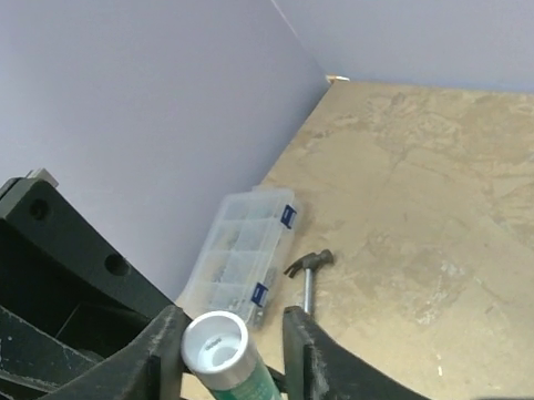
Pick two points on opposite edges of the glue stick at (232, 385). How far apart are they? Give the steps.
Real span ≈ 1.7 cm
Endpoints: (213, 395), (266, 368)
Span in the image = sqrt((266 - 213)^2 + (395 - 368)^2) = 59 px
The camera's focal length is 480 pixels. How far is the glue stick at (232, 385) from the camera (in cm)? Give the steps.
Depth = focal length * real span / span in the image = 480 * 1.7 / 59 = 13.8 cm
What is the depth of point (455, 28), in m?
0.54
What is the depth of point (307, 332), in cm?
12.7
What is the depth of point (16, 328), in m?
0.15
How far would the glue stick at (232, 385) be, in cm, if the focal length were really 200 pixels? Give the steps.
Depth = focal length * real span / span in the image = 200 * 1.7 / 59 = 5.8 cm
